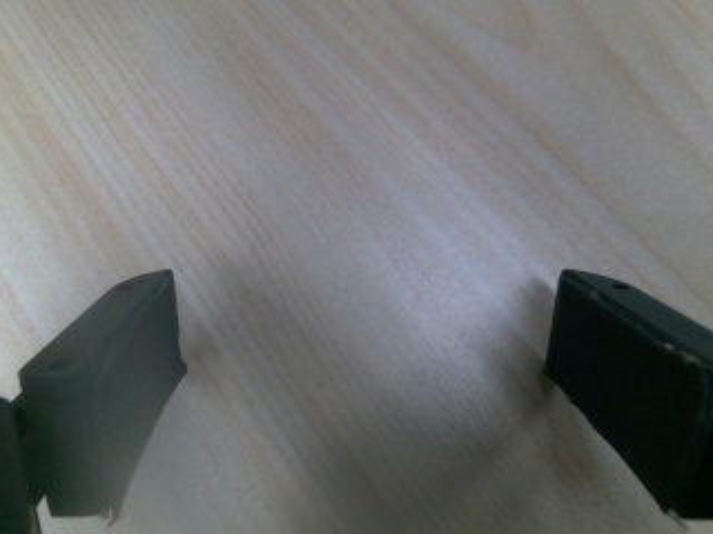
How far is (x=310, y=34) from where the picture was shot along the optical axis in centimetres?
11.5

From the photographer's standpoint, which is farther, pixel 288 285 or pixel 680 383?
pixel 288 285

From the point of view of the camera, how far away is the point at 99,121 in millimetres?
112

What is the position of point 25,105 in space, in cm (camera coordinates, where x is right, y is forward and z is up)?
(-8.1, 11.2, 4.0)

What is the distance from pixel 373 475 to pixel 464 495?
0.062ft

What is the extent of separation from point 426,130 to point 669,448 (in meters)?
0.076

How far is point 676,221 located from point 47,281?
0.463 feet

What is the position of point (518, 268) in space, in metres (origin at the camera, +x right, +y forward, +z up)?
(0.035, 0.108, 0.000)

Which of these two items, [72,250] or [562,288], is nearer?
[562,288]

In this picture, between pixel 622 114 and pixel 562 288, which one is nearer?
pixel 562 288

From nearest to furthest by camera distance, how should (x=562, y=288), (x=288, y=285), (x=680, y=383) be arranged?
(x=680, y=383) → (x=562, y=288) → (x=288, y=285)

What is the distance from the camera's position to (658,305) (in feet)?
0.250

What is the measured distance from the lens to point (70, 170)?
0.110 m

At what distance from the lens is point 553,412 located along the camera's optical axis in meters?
0.104

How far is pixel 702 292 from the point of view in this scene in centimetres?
10.8

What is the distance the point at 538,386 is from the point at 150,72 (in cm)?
11.4

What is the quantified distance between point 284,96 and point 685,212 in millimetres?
93

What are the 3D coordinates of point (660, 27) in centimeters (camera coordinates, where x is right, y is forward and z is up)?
(7.1, 11.8, 5.6)

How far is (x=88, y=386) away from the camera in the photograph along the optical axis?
0.058m

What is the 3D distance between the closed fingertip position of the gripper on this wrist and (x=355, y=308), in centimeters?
0.7

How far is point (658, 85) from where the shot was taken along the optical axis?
0.116 metres

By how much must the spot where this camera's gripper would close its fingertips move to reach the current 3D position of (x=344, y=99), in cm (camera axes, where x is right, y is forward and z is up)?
(-0.3, 0.1, 4.6)

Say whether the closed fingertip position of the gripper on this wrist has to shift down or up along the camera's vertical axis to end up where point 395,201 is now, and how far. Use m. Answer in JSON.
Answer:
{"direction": "up", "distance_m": 0.021}

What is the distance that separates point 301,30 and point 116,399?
93 millimetres

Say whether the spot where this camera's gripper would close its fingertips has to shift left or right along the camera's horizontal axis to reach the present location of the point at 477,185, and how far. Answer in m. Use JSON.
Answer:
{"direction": "right", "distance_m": 0.027}

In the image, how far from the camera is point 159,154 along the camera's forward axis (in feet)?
0.363

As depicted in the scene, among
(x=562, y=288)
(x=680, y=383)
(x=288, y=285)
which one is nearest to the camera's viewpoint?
(x=680, y=383)
